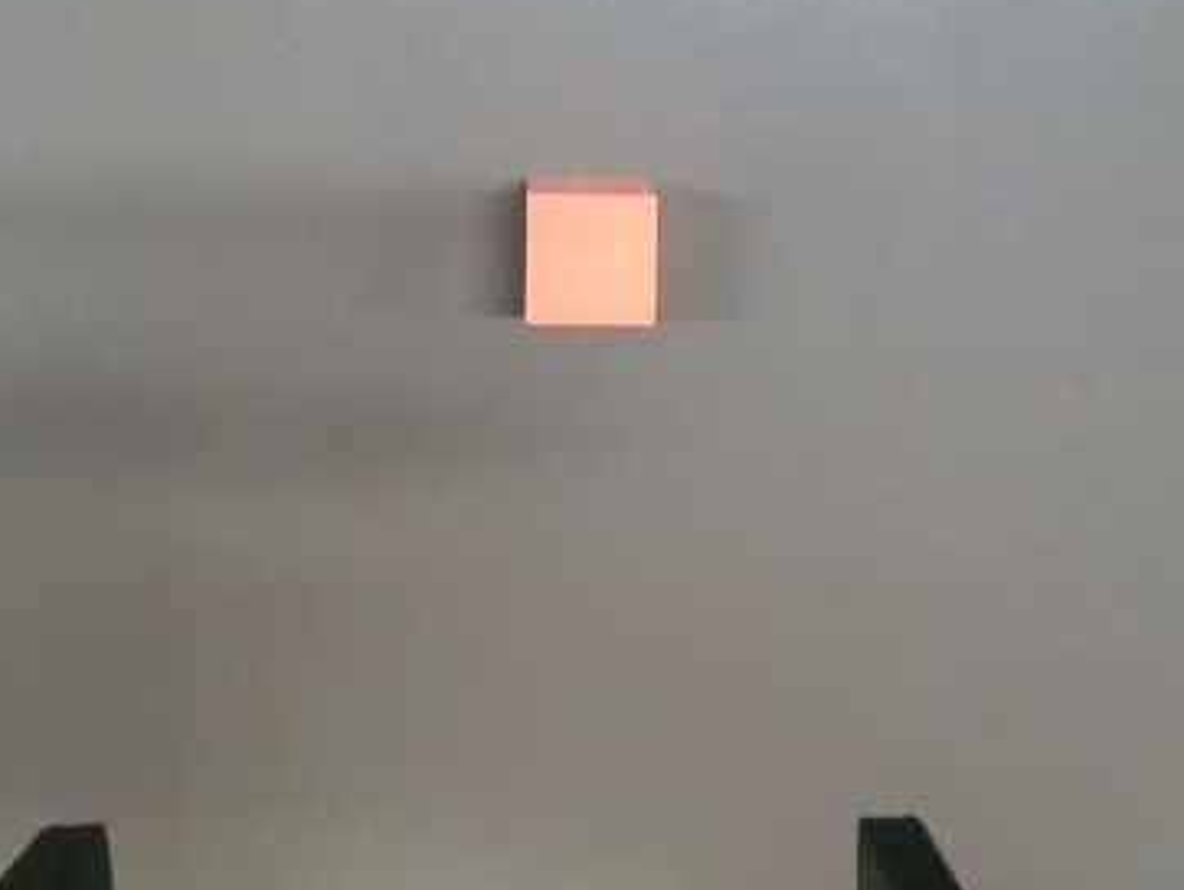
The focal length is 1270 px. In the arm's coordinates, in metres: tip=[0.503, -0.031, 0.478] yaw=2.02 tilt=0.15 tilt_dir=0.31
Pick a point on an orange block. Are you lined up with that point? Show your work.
Orange block: pixel (587, 224)
Going straight down, the gripper lands at: (555, 262)
Offset right in the picture ≈ 0.014 m
Offset up in the picture ≈ 0.018 m
Picture right, in the arm's axes = (cos(yaw), sin(yaw)) = (cos(2.02), sin(2.02)) = (-0.434, 0.901)
Picture up, in the arm's axes = (-sin(yaw), cos(yaw)) = (-0.901, -0.434)
Move = offset right × picture right + offset up × picture up = 0.014 × (-0.434, 0.901) + 0.018 × (-0.901, -0.434) = (-0.022, 0.005) m
New position = tip + move = (0.503, -0.031) + (-0.022, 0.005) = (0.481, -0.026) m
Length of the move = √((-0.022)² + 0.005²) = 0.023 m
Lined up (within 0.02 m)? 0.023 ≥ 0.02, so no
